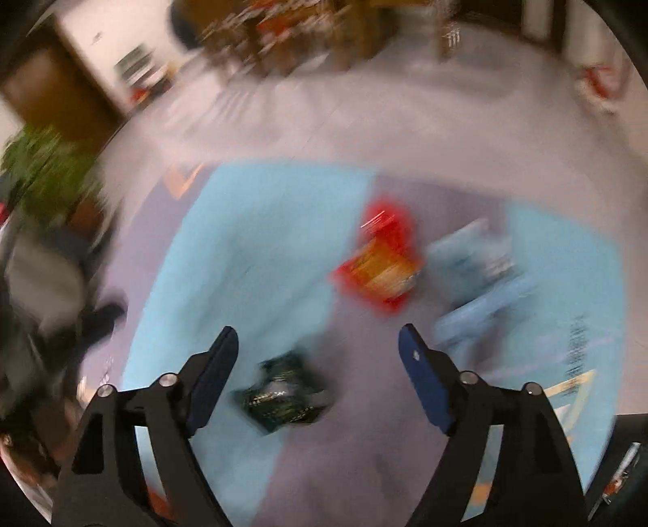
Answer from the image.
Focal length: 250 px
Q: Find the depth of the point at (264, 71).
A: Somewhere near 1164 millimetres.
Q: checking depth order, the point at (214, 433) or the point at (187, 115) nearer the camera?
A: The point at (214, 433) sits closer.
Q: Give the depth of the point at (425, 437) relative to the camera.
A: Looks like 165 millimetres.
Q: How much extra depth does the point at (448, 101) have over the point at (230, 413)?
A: Roughly 560 millimetres.
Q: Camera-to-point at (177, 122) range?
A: Roughly 1250 millimetres.
